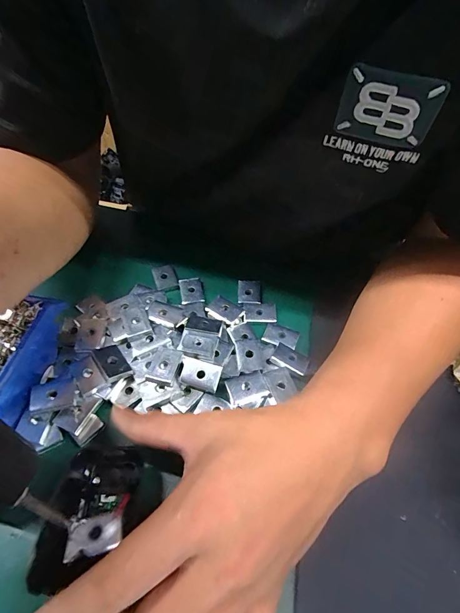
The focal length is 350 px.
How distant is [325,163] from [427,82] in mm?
62

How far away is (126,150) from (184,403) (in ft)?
0.659

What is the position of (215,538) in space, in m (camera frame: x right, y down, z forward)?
(-0.006, 0.097, 0.146)

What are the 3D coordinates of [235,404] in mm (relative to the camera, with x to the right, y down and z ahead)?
(4, 69, 246)

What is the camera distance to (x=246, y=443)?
174mm

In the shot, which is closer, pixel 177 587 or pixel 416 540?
pixel 177 587

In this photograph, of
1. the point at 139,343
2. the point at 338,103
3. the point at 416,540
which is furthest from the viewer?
the point at 139,343

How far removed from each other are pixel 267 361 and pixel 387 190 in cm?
14.3

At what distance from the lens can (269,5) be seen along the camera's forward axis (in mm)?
153

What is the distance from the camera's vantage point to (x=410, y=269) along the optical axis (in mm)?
251

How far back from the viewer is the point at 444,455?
0.225 metres

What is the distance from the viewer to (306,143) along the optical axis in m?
0.201

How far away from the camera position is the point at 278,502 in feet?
0.527

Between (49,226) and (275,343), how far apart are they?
18.3 centimetres

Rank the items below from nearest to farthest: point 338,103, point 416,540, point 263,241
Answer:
point 338,103, point 416,540, point 263,241

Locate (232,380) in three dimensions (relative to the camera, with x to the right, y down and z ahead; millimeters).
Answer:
(2, 54, 253)

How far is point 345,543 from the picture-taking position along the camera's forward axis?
0.197 metres

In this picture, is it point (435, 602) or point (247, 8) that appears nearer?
point (247, 8)

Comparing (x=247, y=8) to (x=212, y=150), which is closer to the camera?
(x=247, y=8)

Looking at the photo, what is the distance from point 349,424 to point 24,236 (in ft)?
0.671

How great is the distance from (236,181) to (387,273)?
130 millimetres

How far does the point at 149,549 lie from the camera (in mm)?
142

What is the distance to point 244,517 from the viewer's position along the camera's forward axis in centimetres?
15.1
